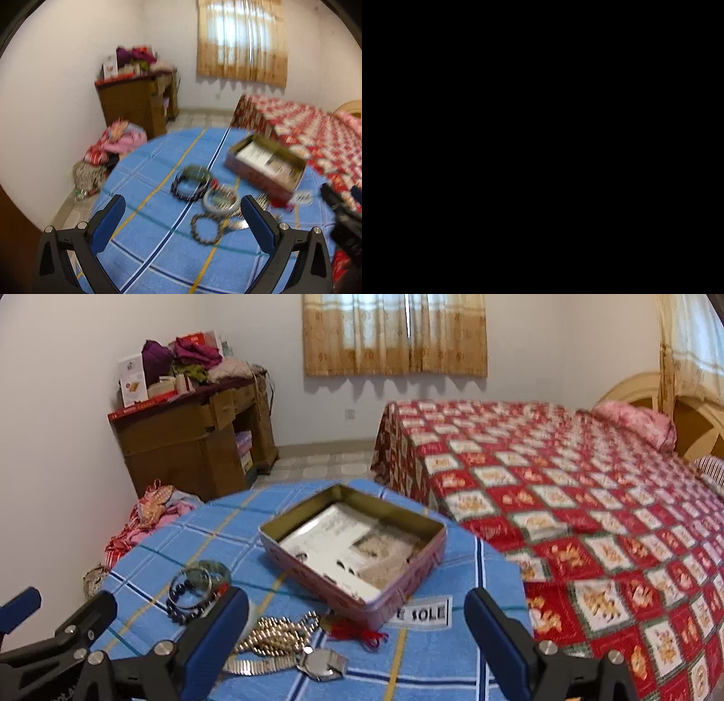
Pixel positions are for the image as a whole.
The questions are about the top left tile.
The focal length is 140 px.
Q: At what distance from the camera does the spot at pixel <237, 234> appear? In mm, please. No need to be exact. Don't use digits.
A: two hundred four millimetres
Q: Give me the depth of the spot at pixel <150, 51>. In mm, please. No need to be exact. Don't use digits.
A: one thousand four hundred sixty-five millimetres
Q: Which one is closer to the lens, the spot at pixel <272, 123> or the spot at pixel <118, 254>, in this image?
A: the spot at pixel <118, 254>
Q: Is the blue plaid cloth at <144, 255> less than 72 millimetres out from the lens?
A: no
